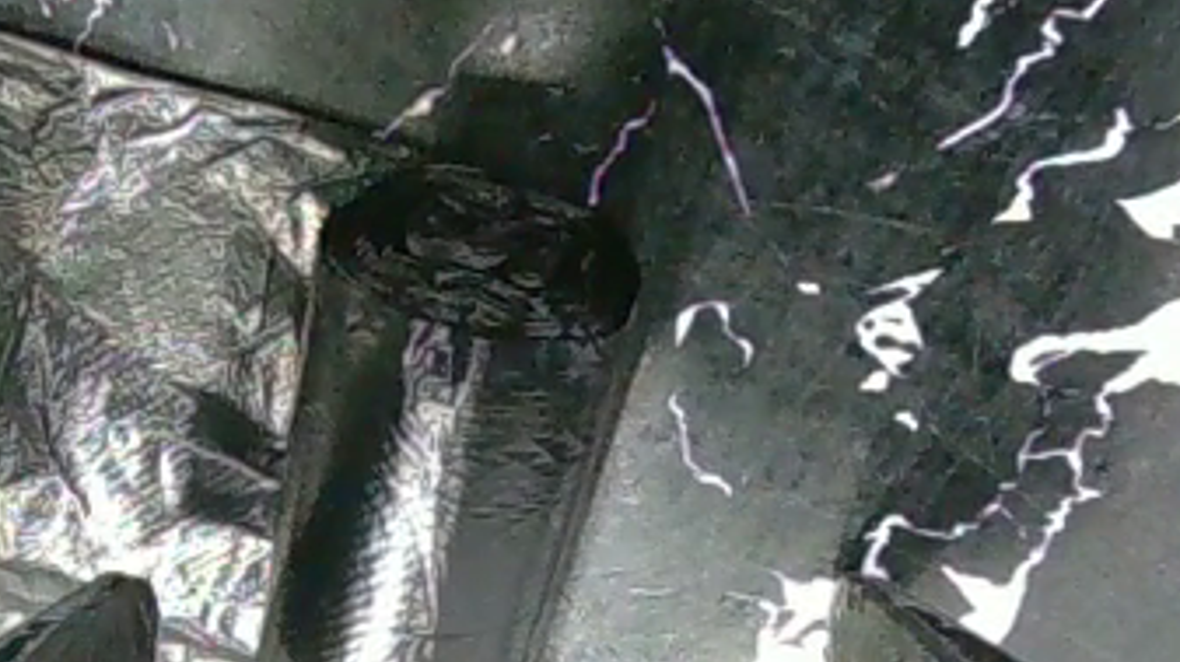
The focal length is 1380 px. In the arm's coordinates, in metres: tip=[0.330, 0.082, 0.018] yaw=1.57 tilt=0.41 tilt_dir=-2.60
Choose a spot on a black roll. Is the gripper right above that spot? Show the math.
Black roll: pixel (470, 299)
Spot straight below the gripper: (494, 617)
Gap right in the picture ~ 0.002 m
Gap up in the picture ~ 0.044 m
Picture right, in the arm's axes = (cos(yaw), sin(yaw)) = (cos(1.57), sin(1.57)) = (0.001, 1.000)
Picture up, in the arm's axes = (-sin(yaw), cos(yaw)) = (-1.000, 0.001)
Move = gap right * picture right + gap up * picture up = 0.002 * (0.001, 1.000) + 0.044 * (-1.000, 0.001) = (-0.044, 0.002) m
Target = tip + move = (0.330, 0.082) + (-0.044, 0.002) = (0.286, 0.084) m
Length of the move = sqrt((-0.044)**2 + 0.002**2) = 0.044 m
Lined up (within 0.02 m)? 0.044 >= 0.02, so no
